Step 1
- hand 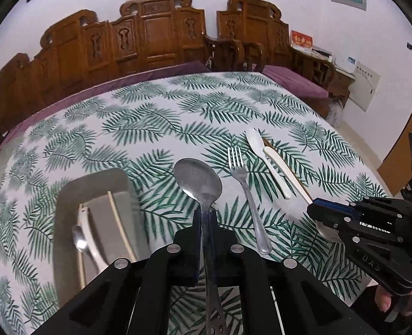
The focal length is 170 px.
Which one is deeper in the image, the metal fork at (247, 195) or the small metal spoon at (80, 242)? the metal fork
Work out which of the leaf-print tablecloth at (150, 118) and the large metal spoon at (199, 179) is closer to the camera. the large metal spoon
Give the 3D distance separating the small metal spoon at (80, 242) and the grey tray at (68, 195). about 0.075 meters
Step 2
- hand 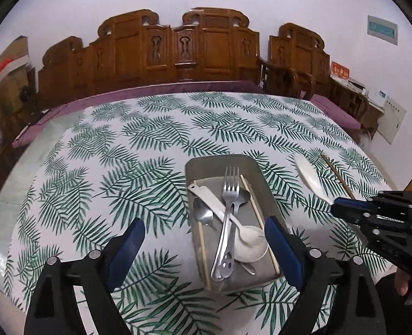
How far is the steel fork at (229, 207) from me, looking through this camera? about 0.253 meters
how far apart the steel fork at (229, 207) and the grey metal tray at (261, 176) about 0.072 meters
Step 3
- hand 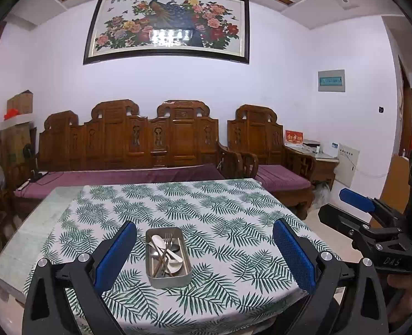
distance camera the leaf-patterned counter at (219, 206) about 0.792 meters
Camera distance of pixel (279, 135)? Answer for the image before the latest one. about 0.453 meters
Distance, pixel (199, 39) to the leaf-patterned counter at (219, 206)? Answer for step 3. about 1.652 meters
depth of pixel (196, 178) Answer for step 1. about 0.156 meters
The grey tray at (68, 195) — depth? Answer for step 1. about 0.191 meters
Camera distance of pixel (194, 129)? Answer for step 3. about 1.659 meters
